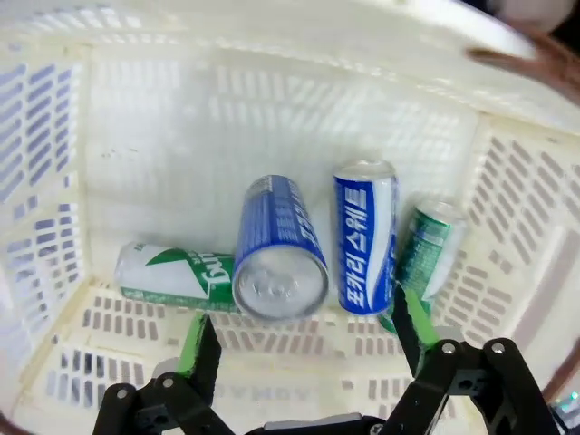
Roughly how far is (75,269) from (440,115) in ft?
1.221

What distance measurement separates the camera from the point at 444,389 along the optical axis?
7.6cm

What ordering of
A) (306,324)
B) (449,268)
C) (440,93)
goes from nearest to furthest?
(440,93) < (449,268) < (306,324)

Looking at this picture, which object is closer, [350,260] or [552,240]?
[552,240]

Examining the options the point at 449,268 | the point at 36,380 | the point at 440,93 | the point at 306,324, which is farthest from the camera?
the point at 306,324

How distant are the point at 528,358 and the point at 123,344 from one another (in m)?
0.320

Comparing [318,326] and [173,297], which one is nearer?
[173,297]

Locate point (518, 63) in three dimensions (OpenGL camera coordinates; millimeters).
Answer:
(67, 47, -72)

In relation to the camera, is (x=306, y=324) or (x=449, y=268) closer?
(x=449, y=268)

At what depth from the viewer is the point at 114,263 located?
11.80 inches

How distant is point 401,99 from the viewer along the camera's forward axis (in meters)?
0.260

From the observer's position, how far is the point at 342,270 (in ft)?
0.932

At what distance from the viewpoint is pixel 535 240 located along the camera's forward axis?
197 mm

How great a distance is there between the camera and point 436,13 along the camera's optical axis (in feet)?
0.216

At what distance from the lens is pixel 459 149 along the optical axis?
0.282 metres

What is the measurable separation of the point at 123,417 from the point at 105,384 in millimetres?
167

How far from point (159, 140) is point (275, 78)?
10.9 cm

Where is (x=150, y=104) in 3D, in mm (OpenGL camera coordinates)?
(-116, 98, -245)

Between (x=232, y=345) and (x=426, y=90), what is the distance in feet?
0.920

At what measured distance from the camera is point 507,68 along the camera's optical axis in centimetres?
7.8

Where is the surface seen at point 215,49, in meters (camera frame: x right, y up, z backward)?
(-0.060, 0.138, -0.232)

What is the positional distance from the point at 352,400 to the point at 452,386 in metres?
0.168

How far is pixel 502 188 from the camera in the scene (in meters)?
0.240
